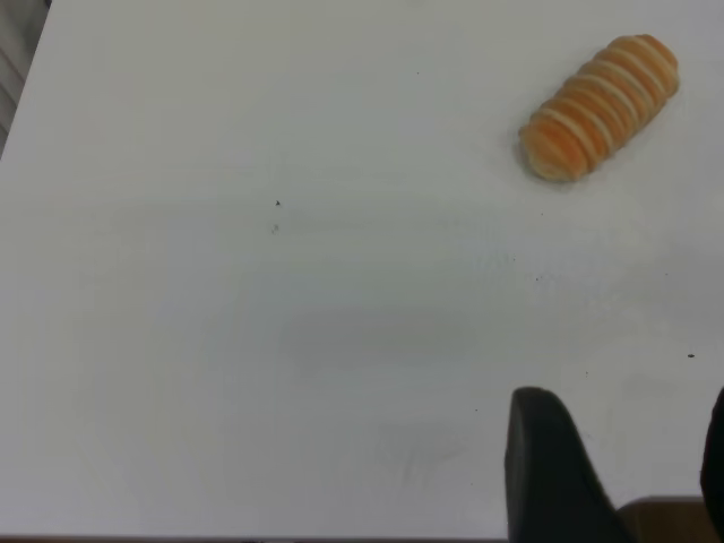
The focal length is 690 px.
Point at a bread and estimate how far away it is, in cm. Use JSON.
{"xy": [619, 89], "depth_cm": 49.5}
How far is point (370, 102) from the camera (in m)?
0.549
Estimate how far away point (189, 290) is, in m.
0.476
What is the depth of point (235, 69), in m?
0.567
